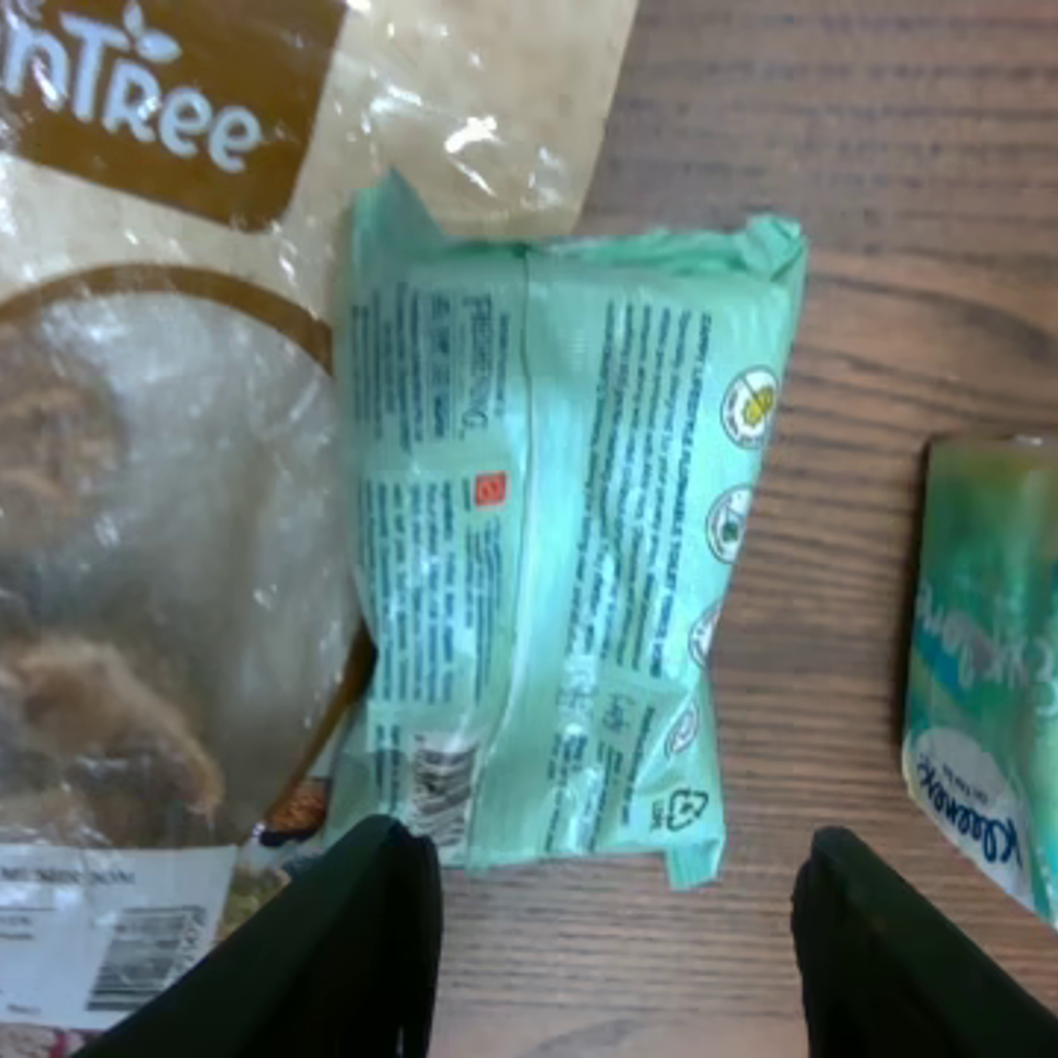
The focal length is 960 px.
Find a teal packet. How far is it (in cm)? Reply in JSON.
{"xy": [556, 365], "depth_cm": 14.3}
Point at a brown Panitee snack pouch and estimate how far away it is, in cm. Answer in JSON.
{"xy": [13, 630], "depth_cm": 14.8}
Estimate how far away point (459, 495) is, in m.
0.149
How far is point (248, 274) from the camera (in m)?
0.150
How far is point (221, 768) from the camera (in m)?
0.165
